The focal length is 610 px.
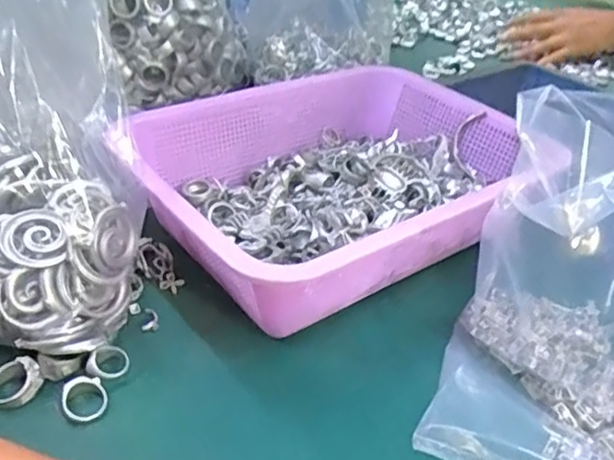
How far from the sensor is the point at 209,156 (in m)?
0.497

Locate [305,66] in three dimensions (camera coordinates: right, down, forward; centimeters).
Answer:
(-0.2, -16.2, 60.8)

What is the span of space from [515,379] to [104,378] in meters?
0.248

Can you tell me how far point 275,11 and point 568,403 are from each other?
0.464 meters

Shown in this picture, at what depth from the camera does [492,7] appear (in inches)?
40.50

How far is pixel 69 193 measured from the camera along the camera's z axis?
1.231ft

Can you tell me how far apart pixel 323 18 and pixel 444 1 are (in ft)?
1.606

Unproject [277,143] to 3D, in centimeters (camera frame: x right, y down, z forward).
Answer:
(-2.6, -7.7, 53.9)

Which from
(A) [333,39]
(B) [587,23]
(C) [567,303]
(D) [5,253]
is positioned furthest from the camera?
(B) [587,23]

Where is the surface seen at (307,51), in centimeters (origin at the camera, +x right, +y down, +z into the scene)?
(0.0, -17.6, 60.2)

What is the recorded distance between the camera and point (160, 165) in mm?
467

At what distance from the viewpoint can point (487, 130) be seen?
1.723 feet

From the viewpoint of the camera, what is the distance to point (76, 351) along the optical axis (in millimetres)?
348

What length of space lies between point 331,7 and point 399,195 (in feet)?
0.885

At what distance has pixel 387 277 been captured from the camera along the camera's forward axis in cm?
42.4

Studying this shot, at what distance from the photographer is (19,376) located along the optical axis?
342 mm

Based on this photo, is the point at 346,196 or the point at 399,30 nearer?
the point at 346,196

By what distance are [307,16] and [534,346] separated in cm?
43.7

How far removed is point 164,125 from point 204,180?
0.188ft

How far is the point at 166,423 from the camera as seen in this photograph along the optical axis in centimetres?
34.3

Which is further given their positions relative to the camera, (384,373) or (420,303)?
(420,303)

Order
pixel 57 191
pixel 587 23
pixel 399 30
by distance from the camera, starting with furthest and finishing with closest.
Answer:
pixel 399 30 > pixel 587 23 > pixel 57 191
